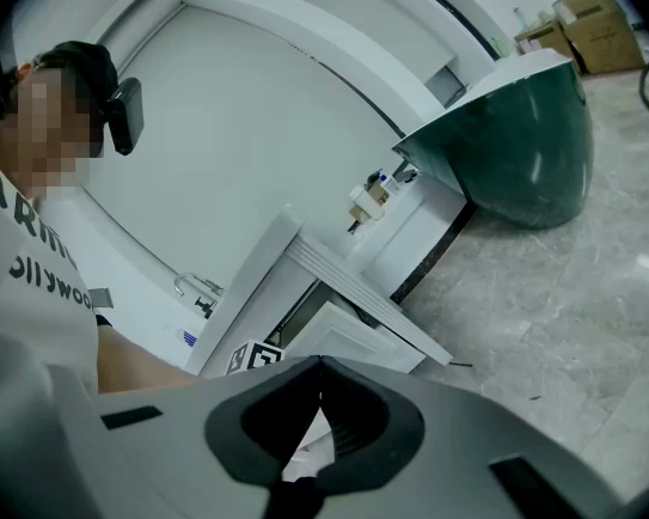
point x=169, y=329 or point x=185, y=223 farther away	Point x=185, y=223
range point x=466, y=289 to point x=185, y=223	1.465m
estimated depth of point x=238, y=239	0.942m
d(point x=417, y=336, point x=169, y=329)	1.162m
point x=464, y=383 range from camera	0.456m
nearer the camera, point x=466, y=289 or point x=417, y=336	Point x=417, y=336
